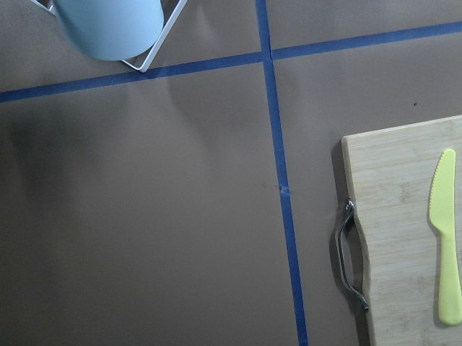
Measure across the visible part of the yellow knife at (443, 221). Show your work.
Actual span ≈ 16.7 cm
Edge pixels: (440, 157), (448, 324)
Apparent span = √((448 - 440)² + (324 - 157)²) = 167 px
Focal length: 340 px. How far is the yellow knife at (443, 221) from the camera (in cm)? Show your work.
Depth = focal length × actual span / apparent span = 340 × 16.7 / 167 = 34.0 cm
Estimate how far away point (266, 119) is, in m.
0.334
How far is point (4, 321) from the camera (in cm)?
36.3
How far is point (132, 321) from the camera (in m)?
0.359
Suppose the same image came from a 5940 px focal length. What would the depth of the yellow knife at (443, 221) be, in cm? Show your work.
Depth = focal length × actual span / apparent span = 5940 × 16.7 / 167 = 594.0 cm
